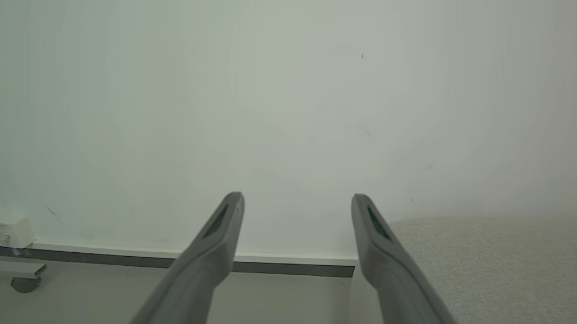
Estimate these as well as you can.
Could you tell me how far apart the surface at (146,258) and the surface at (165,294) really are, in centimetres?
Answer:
89.7 centimeters
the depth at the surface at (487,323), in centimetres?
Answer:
24.3 centimeters
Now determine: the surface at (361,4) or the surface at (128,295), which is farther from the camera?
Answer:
the surface at (128,295)
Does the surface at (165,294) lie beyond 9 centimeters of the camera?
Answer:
nope
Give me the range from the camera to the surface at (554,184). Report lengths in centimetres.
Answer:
61.6 centimeters
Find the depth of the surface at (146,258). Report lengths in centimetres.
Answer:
82.4 centimeters
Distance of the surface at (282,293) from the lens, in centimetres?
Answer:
72.8 centimeters
